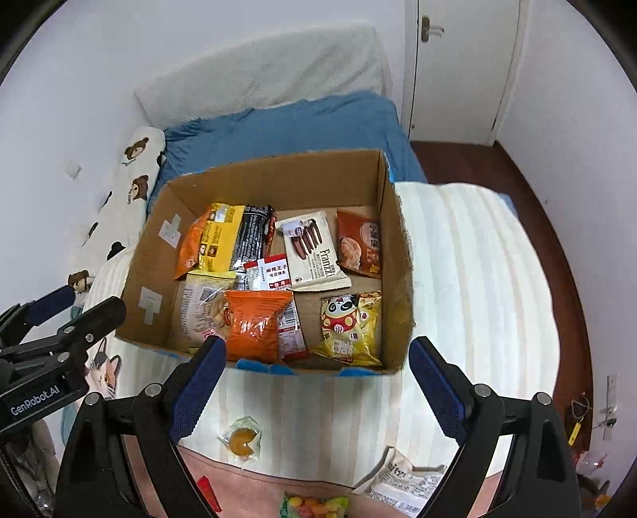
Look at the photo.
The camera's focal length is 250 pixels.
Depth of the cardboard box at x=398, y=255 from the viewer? approximately 10.8 inches
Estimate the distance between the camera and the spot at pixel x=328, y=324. approximately 12.1 inches
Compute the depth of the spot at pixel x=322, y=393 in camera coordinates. approximately 12.3 inches
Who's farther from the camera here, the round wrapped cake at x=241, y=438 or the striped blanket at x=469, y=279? the striped blanket
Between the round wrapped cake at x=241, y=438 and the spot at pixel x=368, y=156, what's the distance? approximately 17.7 inches
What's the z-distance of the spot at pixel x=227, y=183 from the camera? approximately 14.9 inches
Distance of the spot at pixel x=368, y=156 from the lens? approximately 12.4 inches
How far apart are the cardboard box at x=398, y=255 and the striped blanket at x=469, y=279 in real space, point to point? approximately 6.4 inches
